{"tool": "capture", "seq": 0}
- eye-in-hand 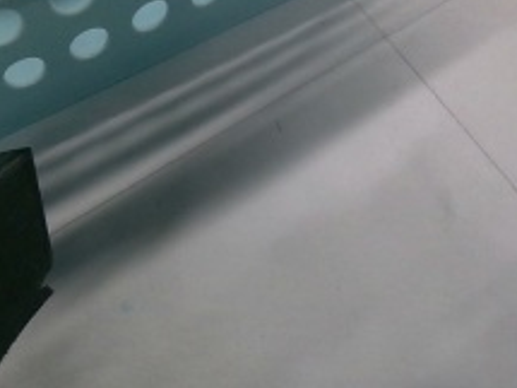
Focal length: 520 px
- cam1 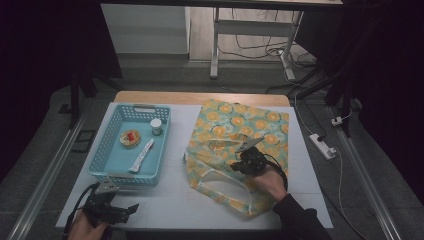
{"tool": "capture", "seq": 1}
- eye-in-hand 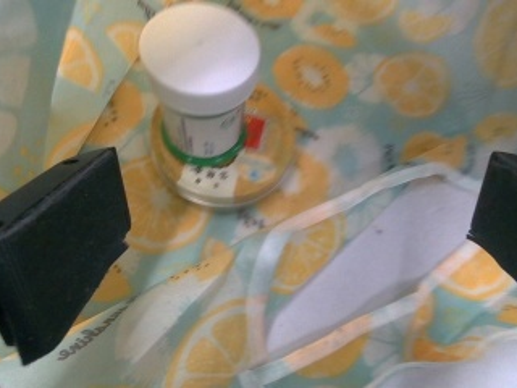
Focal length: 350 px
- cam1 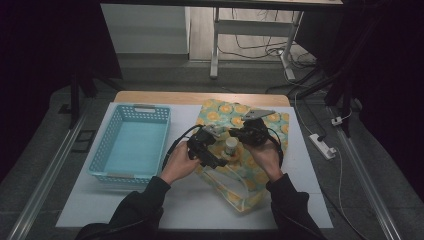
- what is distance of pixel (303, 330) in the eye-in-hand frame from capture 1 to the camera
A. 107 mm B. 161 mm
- B
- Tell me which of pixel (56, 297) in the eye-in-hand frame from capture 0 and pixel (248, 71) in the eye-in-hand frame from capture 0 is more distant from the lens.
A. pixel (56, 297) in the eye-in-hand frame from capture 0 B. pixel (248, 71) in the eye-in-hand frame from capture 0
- B
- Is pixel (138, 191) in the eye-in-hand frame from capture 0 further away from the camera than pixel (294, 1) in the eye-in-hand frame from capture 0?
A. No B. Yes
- A
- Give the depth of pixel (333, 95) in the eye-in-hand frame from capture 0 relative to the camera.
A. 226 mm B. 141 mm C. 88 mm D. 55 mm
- B
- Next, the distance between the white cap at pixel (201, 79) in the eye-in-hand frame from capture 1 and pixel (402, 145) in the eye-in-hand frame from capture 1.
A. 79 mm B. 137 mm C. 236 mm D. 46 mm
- B
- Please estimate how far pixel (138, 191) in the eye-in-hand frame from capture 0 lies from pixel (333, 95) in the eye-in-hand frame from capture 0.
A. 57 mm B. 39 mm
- A
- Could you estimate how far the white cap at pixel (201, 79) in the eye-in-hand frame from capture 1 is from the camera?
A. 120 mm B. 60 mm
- A
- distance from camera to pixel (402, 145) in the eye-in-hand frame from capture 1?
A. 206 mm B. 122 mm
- A
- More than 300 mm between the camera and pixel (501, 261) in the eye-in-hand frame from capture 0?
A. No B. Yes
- A
